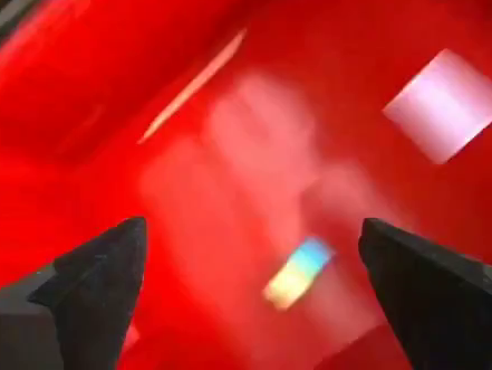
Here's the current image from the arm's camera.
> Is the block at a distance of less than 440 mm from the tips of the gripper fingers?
yep
